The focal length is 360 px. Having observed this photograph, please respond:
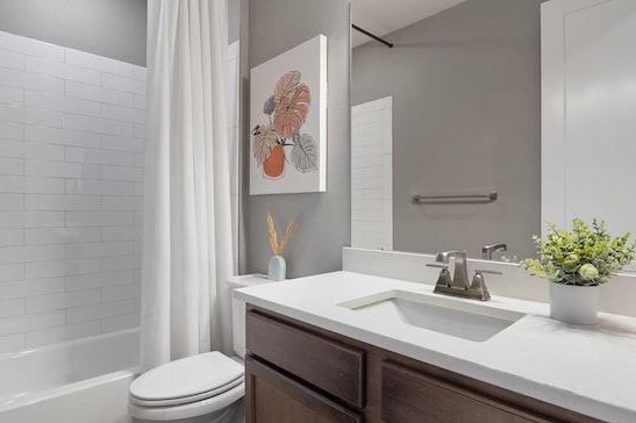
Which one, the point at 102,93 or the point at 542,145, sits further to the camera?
the point at 102,93

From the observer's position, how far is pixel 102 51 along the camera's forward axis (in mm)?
2395

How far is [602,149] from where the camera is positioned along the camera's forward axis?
96 centimetres

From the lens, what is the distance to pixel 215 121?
1925 mm

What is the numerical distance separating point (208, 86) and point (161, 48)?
0.28 metres

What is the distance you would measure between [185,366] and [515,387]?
1.39 metres

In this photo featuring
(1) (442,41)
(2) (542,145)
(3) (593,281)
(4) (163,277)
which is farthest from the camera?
(4) (163,277)

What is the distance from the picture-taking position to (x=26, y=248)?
2075mm

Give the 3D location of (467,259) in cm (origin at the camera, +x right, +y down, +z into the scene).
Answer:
(49, 16, 123)

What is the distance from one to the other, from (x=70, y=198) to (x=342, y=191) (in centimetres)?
178

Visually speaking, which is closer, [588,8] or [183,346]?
[588,8]

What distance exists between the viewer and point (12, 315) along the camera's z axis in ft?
6.64

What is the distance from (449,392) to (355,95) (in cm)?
123

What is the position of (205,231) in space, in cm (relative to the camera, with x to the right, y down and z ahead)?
(-59, 10, 185)

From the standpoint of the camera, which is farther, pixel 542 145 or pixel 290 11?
pixel 290 11

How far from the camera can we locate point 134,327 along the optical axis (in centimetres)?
250

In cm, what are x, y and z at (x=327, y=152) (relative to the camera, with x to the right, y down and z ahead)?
(4, -28, 172)

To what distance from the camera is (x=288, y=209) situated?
6.30 feet

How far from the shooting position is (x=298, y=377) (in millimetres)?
1003

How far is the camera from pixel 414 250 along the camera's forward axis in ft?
4.51

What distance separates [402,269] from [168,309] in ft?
3.63

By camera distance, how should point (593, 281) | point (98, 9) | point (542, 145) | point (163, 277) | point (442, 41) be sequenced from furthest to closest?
point (98, 9)
point (163, 277)
point (442, 41)
point (542, 145)
point (593, 281)

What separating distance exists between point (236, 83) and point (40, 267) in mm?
1633
